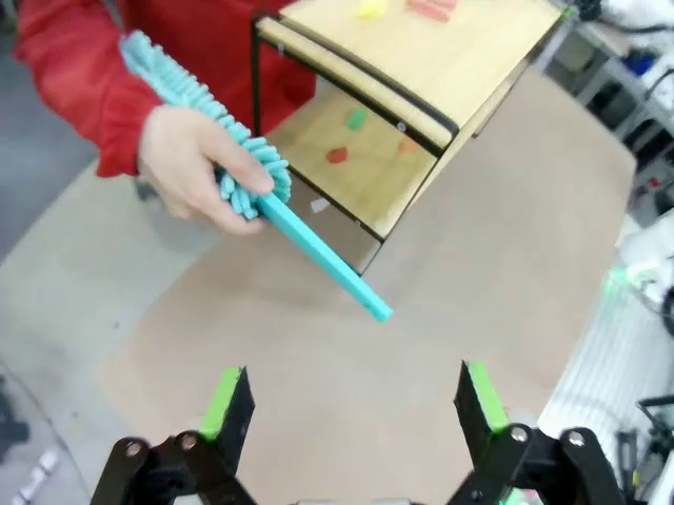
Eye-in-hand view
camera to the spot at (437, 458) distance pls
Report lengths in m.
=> about 0.511 m
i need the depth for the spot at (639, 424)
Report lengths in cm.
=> about 71.3 cm
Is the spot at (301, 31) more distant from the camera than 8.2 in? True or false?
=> true
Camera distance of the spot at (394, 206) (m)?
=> about 0.452 m
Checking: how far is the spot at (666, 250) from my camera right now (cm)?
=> about 71.3 cm
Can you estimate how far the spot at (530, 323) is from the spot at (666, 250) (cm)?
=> about 51.8 cm
